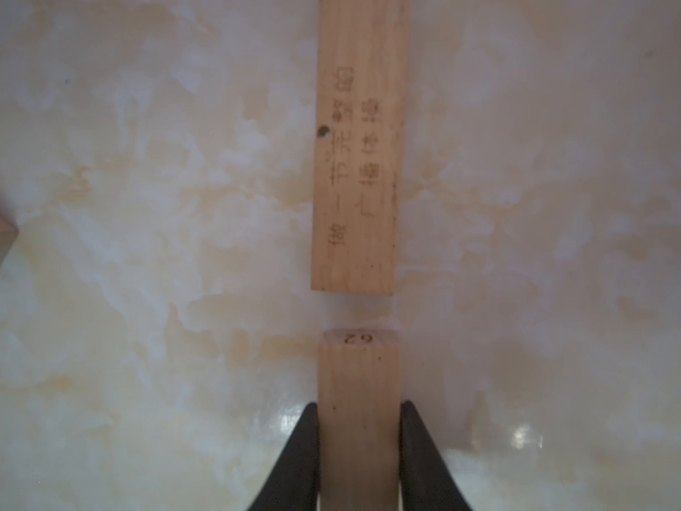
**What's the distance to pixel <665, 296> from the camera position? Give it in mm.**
Maybe 80 mm.

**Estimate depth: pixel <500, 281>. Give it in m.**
0.087 m.

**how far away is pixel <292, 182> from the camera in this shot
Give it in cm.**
Roughly 9.7 cm from the viewpoint.

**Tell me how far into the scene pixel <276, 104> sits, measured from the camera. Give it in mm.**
It's 96 mm away.

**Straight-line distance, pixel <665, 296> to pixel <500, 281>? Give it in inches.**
It's about 1.9 in.

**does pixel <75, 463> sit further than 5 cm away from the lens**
Yes

